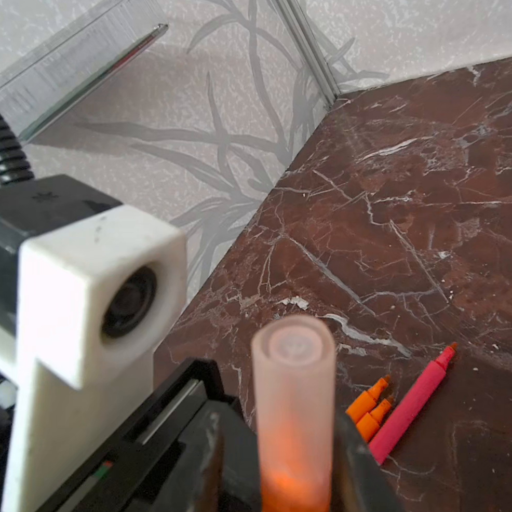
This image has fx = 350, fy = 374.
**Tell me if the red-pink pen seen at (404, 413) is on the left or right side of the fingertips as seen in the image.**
right

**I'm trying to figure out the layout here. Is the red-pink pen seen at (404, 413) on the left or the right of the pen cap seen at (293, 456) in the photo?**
right

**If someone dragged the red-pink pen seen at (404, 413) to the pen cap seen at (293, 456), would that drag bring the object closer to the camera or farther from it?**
closer

